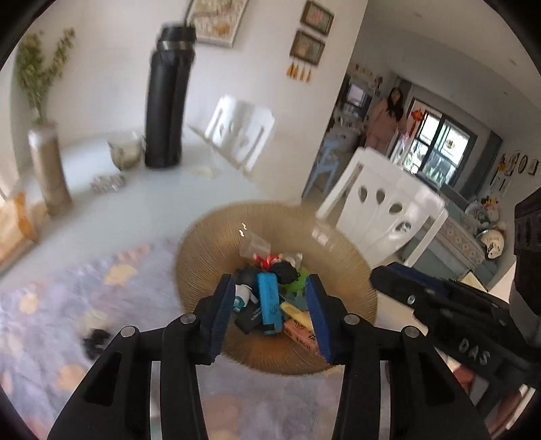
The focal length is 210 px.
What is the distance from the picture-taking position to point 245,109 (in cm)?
65.7

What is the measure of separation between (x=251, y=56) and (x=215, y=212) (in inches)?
36.80

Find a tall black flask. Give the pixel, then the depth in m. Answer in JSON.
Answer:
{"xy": [169, 101], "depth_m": 0.359}

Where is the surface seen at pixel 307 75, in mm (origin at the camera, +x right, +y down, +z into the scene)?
(241, -913, 1007)

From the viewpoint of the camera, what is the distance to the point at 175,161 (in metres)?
0.48

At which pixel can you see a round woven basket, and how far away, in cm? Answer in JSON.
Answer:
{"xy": [209, 250], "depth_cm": 26.3}

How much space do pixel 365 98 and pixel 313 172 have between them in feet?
9.79

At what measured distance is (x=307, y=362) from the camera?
0.17m

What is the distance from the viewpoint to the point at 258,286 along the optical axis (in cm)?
22.4

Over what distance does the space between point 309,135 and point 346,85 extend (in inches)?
100.71

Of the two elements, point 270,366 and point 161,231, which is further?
point 161,231

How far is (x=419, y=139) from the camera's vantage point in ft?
12.22

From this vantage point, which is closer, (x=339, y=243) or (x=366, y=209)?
(x=339, y=243)

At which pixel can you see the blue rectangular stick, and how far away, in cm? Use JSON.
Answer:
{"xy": [268, 301], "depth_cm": 20.8}

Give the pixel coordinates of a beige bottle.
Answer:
[47,172]

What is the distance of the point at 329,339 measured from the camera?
0.07 metres

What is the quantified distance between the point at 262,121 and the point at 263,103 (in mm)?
515

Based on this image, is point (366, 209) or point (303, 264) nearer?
point (303, 264)

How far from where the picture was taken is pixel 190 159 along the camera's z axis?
0.56 metres

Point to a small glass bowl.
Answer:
[125, 152]

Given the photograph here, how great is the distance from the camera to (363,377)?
0.05 meters

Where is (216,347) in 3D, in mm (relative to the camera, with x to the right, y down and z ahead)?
(-21, 50, 74)
